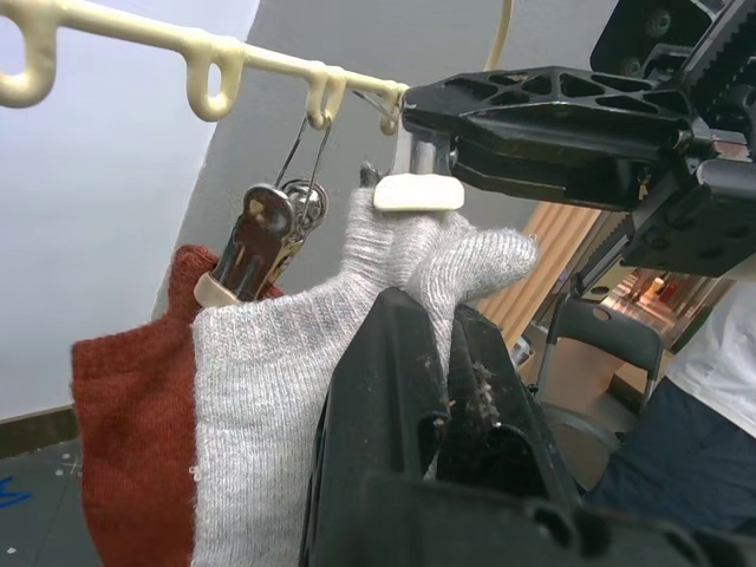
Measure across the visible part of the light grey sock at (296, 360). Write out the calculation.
Actual size ≈ 7.6 cm
Edge pixels: (196, 521), (388, 214)
Apparent size = √((388 − 196)² + (521 − 214)²) = 362 px
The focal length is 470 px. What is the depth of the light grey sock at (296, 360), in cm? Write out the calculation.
Distance from the camera = focal length × actual size / apparent size = 470 × 7.6 / 362 = 9.9 cm
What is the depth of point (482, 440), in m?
0.063
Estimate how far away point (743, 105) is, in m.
0.107
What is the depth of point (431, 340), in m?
0.073
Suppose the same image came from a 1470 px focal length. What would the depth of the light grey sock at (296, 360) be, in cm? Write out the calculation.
Distance from the camera = focal length × actual size / apparent size = 1470 × 7.6 / 362 = 30.9 cm
